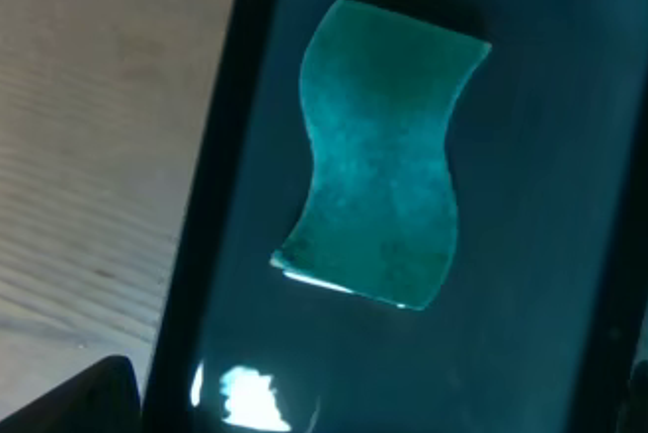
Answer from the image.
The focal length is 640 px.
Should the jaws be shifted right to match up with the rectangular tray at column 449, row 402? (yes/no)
Yes
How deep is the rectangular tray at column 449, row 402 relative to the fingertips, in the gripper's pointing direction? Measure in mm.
142 millimeters forward.
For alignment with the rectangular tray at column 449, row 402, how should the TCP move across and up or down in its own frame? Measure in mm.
Move 31 millimeters right and 150 millimeters down.
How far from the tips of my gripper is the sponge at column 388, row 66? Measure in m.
0.181 meters, roughly.
